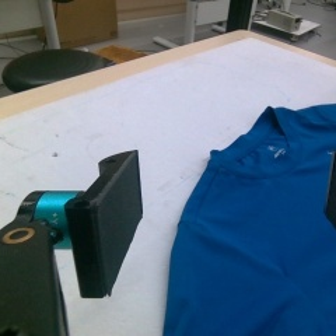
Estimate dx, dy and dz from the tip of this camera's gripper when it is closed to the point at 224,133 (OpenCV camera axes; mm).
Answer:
(43, -47, 246)

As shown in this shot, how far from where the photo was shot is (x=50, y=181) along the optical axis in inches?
11.28

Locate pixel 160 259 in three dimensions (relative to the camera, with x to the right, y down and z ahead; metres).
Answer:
(-0.005, 0.068, 0.227)

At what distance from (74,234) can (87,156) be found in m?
0.245

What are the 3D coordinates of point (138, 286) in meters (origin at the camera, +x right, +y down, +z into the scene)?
(-0.020, 0.081, 0.211)

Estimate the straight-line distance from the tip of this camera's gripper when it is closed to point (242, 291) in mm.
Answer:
123

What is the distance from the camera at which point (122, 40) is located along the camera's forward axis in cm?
237.1

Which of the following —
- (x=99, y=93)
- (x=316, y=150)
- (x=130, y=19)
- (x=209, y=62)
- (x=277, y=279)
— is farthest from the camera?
(x=130, y=19)

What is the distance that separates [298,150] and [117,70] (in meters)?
0.297

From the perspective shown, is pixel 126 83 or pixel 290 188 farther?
pixel 126 83

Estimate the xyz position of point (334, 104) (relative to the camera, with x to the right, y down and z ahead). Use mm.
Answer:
(244, -94, 419)

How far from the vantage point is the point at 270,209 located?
0.866 ft

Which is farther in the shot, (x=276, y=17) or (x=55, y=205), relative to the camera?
(x=276, y=17)

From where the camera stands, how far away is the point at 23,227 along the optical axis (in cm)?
7.4

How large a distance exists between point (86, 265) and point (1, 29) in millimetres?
1885

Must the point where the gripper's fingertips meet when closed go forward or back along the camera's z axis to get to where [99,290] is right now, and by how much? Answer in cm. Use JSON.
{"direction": "back", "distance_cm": 2.9}

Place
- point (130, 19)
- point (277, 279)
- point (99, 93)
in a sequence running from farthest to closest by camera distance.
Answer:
1. point (130, 19)
2. point (99, 93)
3. point (277, 279)

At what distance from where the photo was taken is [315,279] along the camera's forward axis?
0.211 meters

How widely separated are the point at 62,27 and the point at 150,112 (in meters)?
1.946

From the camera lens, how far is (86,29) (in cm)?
216.3

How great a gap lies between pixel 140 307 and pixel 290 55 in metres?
0.559

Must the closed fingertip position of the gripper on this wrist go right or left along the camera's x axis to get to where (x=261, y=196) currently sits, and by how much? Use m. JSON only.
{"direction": "right", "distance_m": 0.063}

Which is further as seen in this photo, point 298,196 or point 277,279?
point 298,196

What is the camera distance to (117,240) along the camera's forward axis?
0.291 ft

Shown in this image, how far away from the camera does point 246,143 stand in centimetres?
33.6

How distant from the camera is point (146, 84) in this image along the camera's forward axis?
44.0cm
